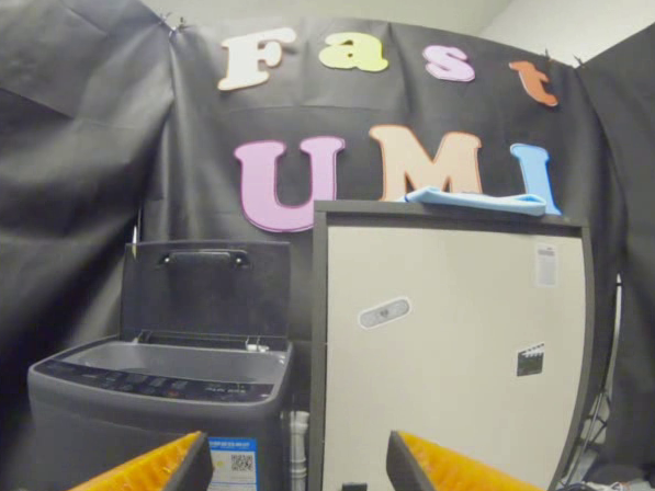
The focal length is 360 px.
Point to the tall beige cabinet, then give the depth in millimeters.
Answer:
[453,367], 364 millimeters

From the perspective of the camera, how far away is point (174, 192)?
0.917 meters

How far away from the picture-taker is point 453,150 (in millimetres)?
959

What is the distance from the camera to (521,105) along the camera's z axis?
1040 millimetres

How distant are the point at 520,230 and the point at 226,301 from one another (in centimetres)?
52.3

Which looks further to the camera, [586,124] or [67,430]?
[586,124]

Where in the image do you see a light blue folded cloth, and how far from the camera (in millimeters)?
(475, 201), 370 millimeters

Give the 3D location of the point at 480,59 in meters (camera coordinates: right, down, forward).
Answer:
(0.566, -0.817, 1.083)

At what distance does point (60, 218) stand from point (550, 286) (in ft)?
2.879

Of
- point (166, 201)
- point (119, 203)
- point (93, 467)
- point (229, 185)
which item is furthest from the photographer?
point (229, 185)

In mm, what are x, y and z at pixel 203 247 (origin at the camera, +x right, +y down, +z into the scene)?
(-241, -1, 674)

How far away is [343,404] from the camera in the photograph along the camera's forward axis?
35.4cm

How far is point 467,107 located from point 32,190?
1191mm

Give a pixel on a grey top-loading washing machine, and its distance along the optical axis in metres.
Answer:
[162,400], 0.333 metres

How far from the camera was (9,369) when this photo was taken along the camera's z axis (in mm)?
433

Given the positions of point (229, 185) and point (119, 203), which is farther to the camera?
point (229, 185)

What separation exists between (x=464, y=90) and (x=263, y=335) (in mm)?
1057

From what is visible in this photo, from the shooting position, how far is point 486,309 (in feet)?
1.233

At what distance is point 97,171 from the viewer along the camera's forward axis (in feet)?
2.309

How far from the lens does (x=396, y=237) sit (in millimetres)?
382
